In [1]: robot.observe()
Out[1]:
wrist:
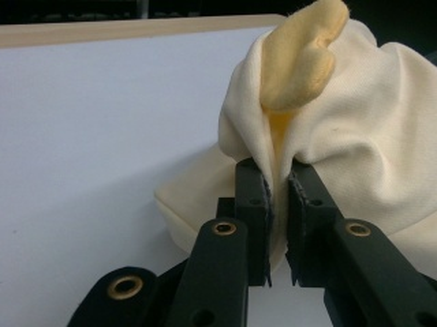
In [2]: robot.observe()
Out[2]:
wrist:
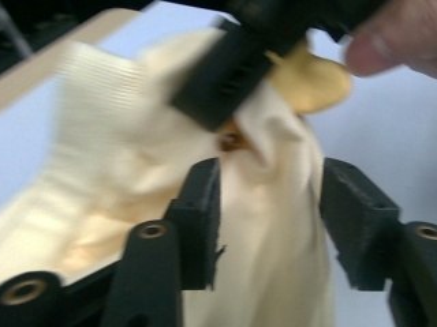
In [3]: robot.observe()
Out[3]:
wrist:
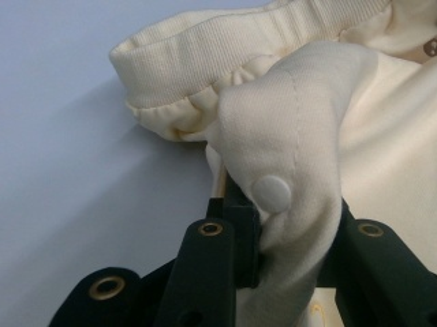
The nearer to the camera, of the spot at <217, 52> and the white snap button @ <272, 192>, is the white snap button @ <272, 192>.
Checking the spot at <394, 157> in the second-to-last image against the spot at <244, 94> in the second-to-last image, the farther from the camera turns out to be the spot at <394, 157> in the second-to-last image.
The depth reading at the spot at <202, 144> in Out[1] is twenty-five centimetres.
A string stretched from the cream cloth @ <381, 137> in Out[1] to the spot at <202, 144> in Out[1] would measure seventeen centimetres.
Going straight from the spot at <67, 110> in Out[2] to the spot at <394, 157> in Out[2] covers twenty-three centimetres.
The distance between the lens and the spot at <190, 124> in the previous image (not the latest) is thirteen centimetres.
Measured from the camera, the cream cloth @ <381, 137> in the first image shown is ten centimetres away.
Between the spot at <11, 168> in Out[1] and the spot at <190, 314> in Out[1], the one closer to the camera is the spot at <190, 314> in Out[1].
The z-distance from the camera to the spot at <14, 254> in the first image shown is sixteen centimetres.
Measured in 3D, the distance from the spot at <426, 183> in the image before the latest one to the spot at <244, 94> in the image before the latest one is eighteen centimetres.
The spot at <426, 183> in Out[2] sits twenty-one centimetres from the camera.
